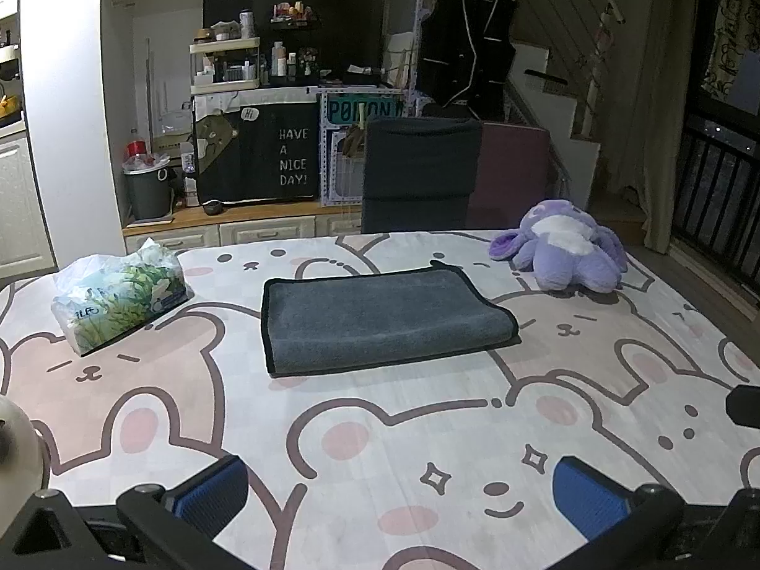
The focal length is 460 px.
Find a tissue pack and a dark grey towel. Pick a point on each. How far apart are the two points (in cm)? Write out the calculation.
Tissue pack: pixel (117, 294), depth: about 49.4 cm
Dark grey towel: pixel (380, 319), depth: about 57.1 cm
Difference across the image: about 32.7 cm
Depth difference = 57.1 - 49.4 = 7.7 cm
Distance = sqrt(difference across the image^2 + depth difference^2) = sqrt(32.7^2 + 7.7^2) = 33.6 cm
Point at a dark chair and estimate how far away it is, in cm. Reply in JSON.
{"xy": [420, 179], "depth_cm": 137.6}
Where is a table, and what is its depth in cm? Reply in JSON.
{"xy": [402, 434], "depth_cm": 44.3}
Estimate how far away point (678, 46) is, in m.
2.098
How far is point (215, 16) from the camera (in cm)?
176.1
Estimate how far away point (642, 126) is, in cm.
265.0
